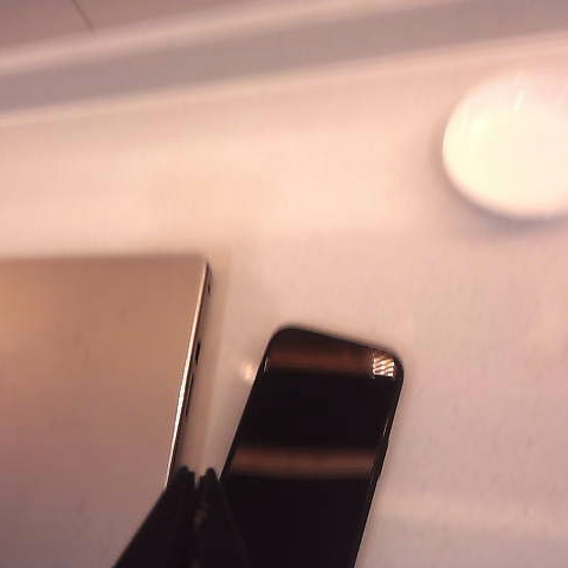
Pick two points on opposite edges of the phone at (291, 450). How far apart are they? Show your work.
Actual size: about 7.9 cm
Endpoints: (236, 435), (377, 474)
Size in pixels = sqrt((377 - 236)^2 + (474 - 435)^2) = 146 px
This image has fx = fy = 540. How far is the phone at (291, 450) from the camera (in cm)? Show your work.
Distance from the camera = focal length * actual size / size in pixels = 540 * 7.9 / 146 = 29.2 cm
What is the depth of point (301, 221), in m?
0.364
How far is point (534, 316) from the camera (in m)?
0.296
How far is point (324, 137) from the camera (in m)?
0.385
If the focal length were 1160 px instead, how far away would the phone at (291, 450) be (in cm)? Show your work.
Distance from the camera = focal length * actual size / size in pixels = 1160 * 7.9 / 146 = 62.8 cm
